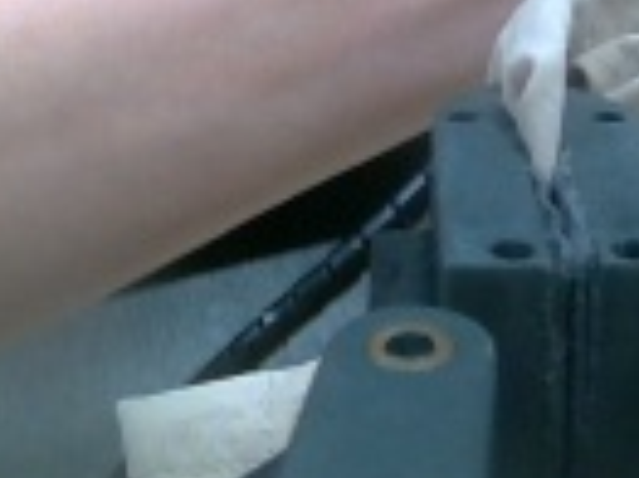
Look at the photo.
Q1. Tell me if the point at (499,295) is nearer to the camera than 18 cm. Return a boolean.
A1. true

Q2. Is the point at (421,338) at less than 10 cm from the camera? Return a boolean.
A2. true

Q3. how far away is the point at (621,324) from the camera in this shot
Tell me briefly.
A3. That's 8.0 cm.

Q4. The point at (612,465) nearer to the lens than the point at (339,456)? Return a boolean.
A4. false

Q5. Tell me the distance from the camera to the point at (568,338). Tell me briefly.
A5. Close to 8.3 cm.

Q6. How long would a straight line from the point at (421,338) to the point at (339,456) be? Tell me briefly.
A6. 1.4 cm

